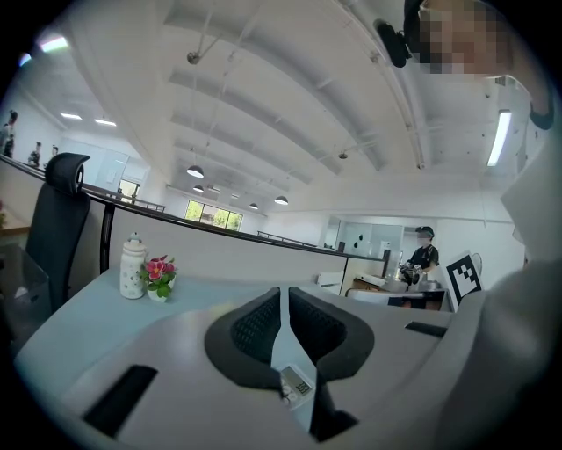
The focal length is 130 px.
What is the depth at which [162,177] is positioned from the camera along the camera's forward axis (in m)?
3.971

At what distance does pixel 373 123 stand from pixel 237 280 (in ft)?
11.100

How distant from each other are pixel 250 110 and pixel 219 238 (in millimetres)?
3244

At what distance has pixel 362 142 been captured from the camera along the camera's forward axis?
2.517 m

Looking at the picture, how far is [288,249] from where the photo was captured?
0.857 meters

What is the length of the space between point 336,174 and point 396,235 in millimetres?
3056

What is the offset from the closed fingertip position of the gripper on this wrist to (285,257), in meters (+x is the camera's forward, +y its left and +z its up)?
(0.734, -0.016, -0.172)

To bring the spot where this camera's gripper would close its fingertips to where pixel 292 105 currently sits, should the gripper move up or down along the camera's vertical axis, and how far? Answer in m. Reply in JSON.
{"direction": "up", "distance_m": 2.487}

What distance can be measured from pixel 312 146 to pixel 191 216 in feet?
16.516

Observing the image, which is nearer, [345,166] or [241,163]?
[345,166]

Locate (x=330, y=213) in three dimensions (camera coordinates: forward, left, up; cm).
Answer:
(436.6, -164.9, 34.7)

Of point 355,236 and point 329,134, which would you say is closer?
point 329,134

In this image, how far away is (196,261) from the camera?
0.551m

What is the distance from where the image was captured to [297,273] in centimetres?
90.0

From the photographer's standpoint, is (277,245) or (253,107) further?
(253,107)

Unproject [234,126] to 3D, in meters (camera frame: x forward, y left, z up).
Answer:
(3.060, 1.297, 2.672)

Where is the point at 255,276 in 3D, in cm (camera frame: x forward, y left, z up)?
(72.6, 15.1, -30.6)

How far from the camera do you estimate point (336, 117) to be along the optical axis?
6.689 ft

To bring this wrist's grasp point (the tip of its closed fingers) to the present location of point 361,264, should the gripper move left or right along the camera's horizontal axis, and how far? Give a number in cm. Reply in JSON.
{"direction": "right", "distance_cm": 100.9}

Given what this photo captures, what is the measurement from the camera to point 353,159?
3.309 meters

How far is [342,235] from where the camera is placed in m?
5.190

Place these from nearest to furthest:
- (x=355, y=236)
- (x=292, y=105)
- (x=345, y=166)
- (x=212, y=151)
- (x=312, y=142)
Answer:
1. (x=292, y=105)
2. (x=312, y=142)
3. (x=345, y=166)
4. (x=212, y=151)
5. (x=355, y=236)

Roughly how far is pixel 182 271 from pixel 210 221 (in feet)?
16.540

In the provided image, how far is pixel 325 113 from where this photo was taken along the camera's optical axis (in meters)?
2.170

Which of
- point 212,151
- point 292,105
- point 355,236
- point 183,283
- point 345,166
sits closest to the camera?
point 183,283

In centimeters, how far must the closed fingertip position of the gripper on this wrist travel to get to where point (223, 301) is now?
47.8

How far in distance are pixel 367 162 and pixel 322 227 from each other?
2.526 metres
